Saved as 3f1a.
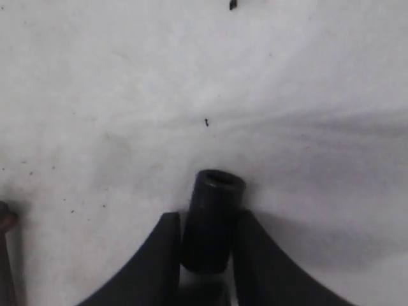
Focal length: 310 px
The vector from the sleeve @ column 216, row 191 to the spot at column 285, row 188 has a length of 3 cm.
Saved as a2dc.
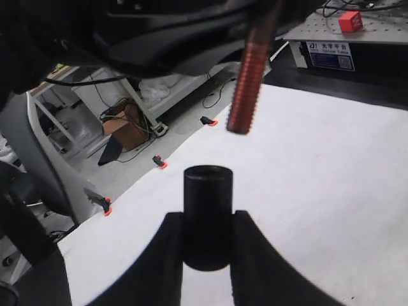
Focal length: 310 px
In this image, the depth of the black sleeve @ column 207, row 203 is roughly 11 cm.
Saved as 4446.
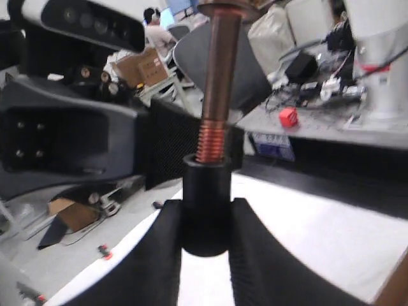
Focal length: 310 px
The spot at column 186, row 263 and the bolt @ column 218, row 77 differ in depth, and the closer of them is the bolt @ column 218, row 77.
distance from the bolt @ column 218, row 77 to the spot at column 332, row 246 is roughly 47 cm
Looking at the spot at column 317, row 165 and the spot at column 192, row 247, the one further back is the spot at column 317, row 165.
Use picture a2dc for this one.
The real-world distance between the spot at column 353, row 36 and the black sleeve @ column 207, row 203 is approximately 66 cm.
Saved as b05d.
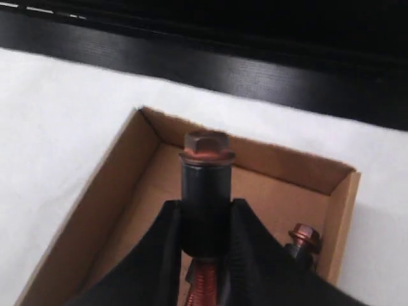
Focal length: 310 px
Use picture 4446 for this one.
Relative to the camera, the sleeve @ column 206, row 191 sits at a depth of 11 cm.
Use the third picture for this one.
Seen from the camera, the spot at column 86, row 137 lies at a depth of 14 cm.
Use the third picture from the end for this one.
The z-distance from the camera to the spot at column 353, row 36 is 65 cm.
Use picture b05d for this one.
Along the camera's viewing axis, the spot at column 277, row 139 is 26 cm out.
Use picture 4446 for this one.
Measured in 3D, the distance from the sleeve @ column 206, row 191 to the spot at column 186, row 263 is 52 cm.
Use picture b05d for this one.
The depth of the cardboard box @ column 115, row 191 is 22 cm.
